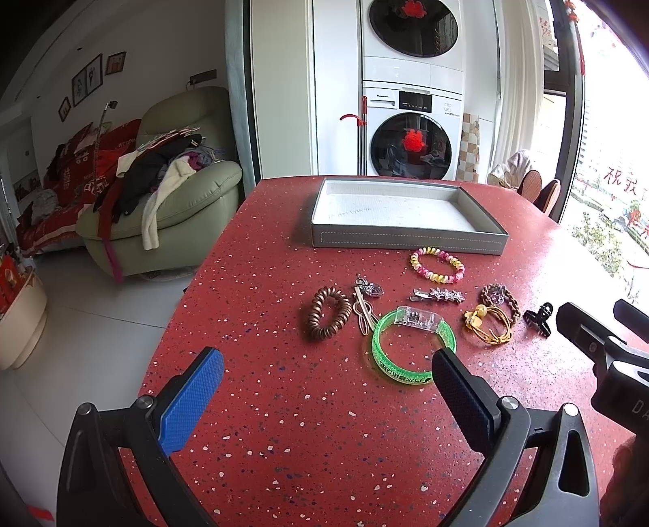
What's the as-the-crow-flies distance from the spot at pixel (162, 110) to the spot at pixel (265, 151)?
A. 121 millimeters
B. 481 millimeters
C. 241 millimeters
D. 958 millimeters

D. 958 millimeters

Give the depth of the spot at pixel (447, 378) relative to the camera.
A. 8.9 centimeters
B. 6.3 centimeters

A. 8.9 centimeters

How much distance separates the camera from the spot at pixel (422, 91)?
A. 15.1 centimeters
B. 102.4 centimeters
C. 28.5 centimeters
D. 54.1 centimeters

B. 102.4 centimeters

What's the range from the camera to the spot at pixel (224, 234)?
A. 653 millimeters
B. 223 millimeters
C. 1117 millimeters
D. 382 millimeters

D. 382 millimeters

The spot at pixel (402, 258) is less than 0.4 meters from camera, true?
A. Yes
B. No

A. Yes

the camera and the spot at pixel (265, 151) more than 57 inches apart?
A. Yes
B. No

B. No

